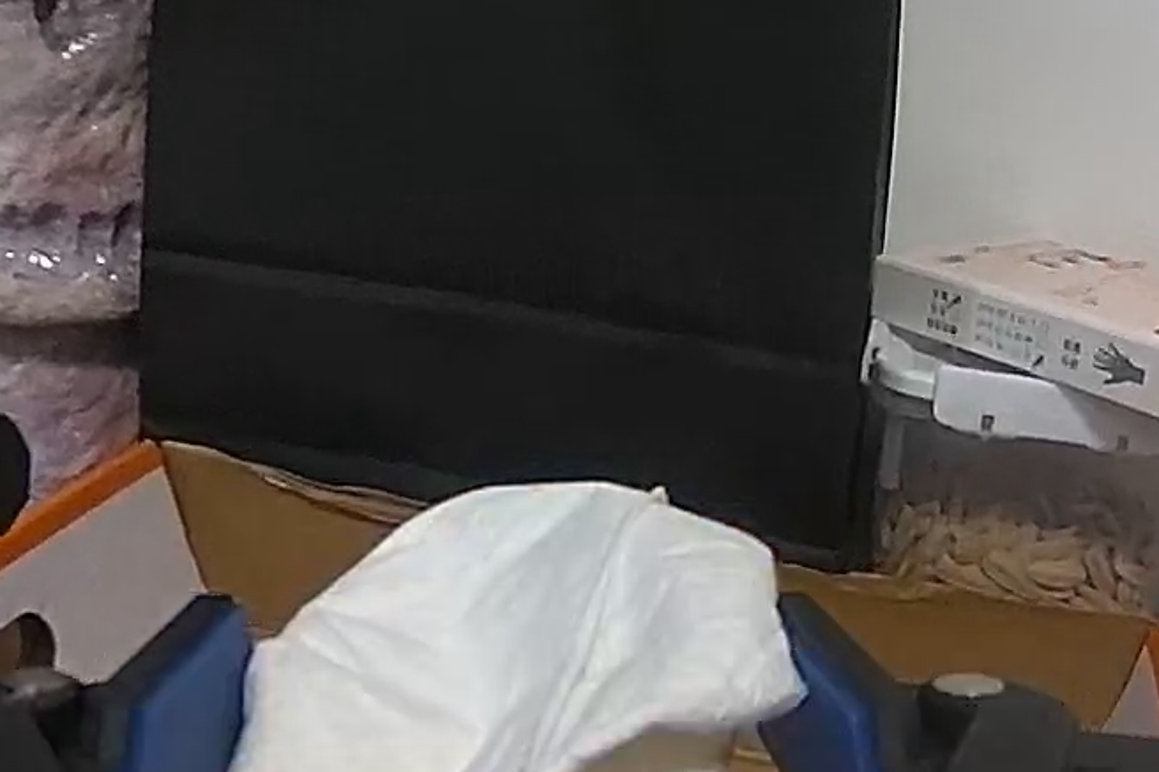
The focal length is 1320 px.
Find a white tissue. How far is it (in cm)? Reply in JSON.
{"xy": [484, 734], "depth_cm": 10.9}
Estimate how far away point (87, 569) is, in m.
0.39
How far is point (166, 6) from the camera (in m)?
0.44
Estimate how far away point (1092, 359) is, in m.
0.35
